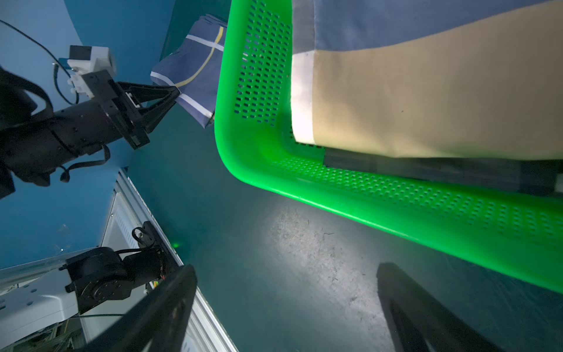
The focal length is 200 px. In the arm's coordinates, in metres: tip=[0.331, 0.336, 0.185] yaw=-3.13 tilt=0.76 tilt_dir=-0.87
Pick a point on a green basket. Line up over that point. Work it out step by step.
Green basket: at (501, 230)
Spot straight below the gripper: (353, 227)
Offset right in the picture: about 0.104 m
Offset up in the picture: about 0.019 m
Picture right, in the arm's axes = (cos(yaw), sin(yaw)) = (cos(-3.13), sin(-3.13)) = (-1.000, -0.012)
Picture up, in the arm's axes = (-sin(yaw), cos(yaw)) = (0.012, -1.000)
Move = offset right * picture right + offset up * picture up = 0.104 * (-1.000, -0.012) + 0.019 * (0.012, -1.000) = (-0.104, -0.020) m
New position = tip + move = (0.331, 0.336) + (-0.104, -0.020) = (0.227, 0.316) m
Distance to move = sqrt((-0.104)^2 + (-0.020)^2) = 0.106 m
Lined up before moving (within 0.02 m)? 0.106 >= 0.02, so no
